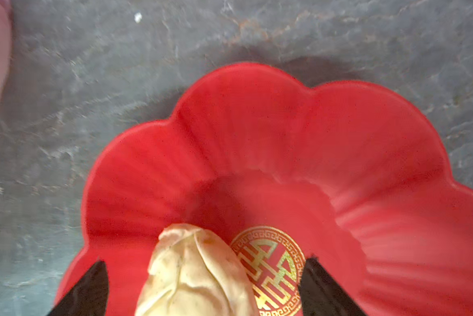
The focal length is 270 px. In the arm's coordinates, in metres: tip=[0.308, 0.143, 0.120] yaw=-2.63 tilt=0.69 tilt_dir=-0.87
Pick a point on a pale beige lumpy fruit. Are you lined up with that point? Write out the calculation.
Pale beige lumpy fruit: pixel (196, 299)
Going straight down, the gripper lands at: (216, 239)
Gap right in the image: about -0.009 m
Gap up in the image: about -0.024 m
Image right, in the arm's axes = (cos(yaw), sin(yaw)) = (cos(-2.63), sin(-2.63)) = (-0.872, -0.490)
Image up, in the arm's axes = (-sin(yaw), cos(yaw)) = (0.490, -0.872)
Move = gap right * image right + gap up * image up = -0.009 * (-0.872, -0.490) + (-0.024) * (0.490, -0.872) = (-0.004, 0.025) m
Goal = tip + move = (0.308, 0.143) + (-0.004, 0.025) = (0.304, 0.168) m
Distance to move = sqrt((-0.004)^2 + 0.025^2) = 0.025 m
Lined up (within 0.02 m)? 0.025 >= 0.02, so no
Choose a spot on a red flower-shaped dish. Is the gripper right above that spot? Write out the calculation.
Red flower-shaped dish: pixel (407, 206)
Going straight down, the gripper lands at: (216, 239)
Gap right in the image: about 0.115 m
Gap up in the image: about 0.016 m
Image right, in the arm's axes = (cos(yaw), sin(yaw)) = (cos(-2.63), sin(-2.63)) = (-0.872, -0.490)
Image up, in the arm's axes = (-sin(yaw), cos(yaw)) = (0.490, -0.872)
Move = gap right * image right + gap up * image up = 0.115 * (-0.872, -0.490) + 0.016 * (0.490, -0.872) = (-0.092, -0.070) m
Goal = tip + move = (0.308, 0.143) + (-0.092, -0.070) = (0.216, 0.073) m
Distance to move = sqrt((-0.092)^2 + (-0.070)^2) = 0.116 m
Lined up (within 0.02 m)? 0.116 >= 0.02, so no
